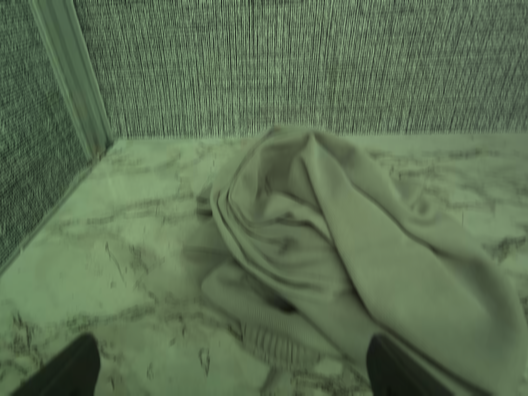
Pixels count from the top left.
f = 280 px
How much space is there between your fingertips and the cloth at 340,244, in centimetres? ~9.3 cm
